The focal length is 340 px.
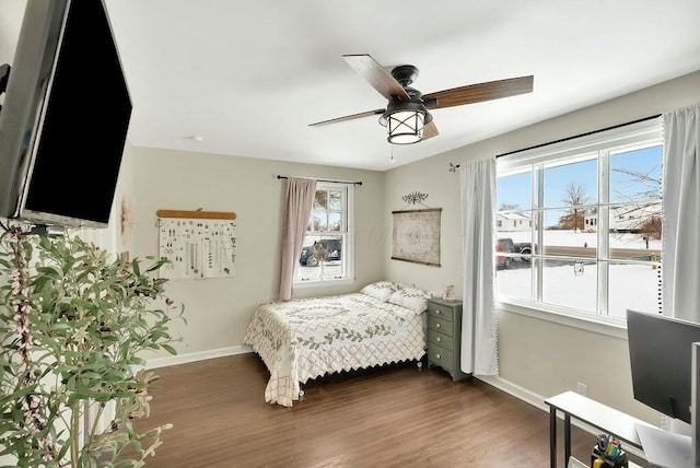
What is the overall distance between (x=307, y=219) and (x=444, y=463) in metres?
3.14

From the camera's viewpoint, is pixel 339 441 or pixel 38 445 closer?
pixel 38 445

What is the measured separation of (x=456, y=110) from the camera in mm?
2729

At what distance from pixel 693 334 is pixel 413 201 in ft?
11.0

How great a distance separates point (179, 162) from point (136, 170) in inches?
18.1

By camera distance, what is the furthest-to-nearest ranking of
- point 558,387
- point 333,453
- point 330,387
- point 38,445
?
point 330,387 → point 558,387 → point 333,453 → point 38,445

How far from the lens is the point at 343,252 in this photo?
5078 millimetres

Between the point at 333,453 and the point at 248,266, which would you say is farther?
the point at 248,266

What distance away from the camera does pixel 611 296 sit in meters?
2.60

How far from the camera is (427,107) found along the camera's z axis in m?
2.04

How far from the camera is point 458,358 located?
3514 millimetres

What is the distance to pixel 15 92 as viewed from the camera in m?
0.61

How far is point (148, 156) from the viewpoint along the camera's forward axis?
153 inches

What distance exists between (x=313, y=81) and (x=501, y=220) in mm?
2325

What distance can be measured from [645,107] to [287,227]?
366 cm

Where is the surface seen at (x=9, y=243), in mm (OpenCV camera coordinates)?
(-749, 20, 747)

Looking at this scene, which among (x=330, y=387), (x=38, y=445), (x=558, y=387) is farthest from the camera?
(x=330, y=387)

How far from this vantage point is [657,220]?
2348 millimetres

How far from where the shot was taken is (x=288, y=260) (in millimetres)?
4453

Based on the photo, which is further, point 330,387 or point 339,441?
point 330,387

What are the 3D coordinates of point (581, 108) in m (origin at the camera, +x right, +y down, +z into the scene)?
(1.84, -0.99, 2.70)

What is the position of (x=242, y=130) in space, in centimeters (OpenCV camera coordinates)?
(-103, -99, 326)

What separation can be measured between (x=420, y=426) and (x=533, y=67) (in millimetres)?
2640
